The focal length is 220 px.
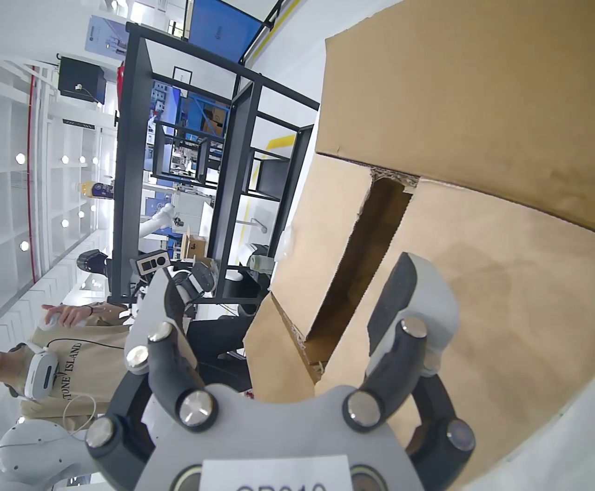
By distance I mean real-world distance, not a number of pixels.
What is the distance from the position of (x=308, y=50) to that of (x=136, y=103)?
73.30 inches

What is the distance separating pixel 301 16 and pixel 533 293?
294.7 centimetres

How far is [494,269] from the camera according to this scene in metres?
0.118

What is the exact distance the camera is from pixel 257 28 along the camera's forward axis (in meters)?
2.602

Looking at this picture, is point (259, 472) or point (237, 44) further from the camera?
point (237, 44)

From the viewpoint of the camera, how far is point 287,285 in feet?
1.110

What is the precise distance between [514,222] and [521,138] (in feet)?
0.141

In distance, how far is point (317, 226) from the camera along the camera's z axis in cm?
28.0

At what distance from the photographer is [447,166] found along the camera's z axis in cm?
14.1

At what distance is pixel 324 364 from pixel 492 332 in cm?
20.1

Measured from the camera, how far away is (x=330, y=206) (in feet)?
0.848

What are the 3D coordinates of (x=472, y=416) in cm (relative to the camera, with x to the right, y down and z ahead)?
(10.6, 9.7, 12.1)

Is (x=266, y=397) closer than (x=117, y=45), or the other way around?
(x=266, y=397)

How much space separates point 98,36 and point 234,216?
3.674 meters

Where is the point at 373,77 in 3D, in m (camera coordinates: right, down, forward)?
(0.074, -0.148, 0.187)

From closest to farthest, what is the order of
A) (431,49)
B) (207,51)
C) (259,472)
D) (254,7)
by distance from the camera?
(259,472) < (431,49) < (207,51) < (254,7)

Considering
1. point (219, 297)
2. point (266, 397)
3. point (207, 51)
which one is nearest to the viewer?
point (266, 397)

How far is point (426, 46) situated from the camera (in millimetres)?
139

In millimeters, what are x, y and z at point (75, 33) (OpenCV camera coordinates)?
(-2579, -2602, 2349)

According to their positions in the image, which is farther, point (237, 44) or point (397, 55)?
point (237, 44)

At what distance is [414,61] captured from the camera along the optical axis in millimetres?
150

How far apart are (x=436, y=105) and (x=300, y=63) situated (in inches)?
93.37

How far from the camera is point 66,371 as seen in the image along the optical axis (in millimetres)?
631
